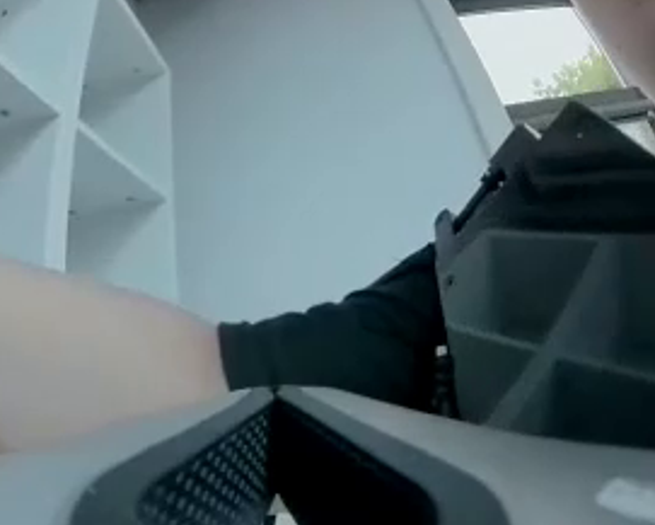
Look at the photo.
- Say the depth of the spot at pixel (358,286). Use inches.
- It's roughly 36 in from the lens.
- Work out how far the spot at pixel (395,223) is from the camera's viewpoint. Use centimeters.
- It's roughly 94 cm from the lens.
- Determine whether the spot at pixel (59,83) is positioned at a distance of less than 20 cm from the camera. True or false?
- false
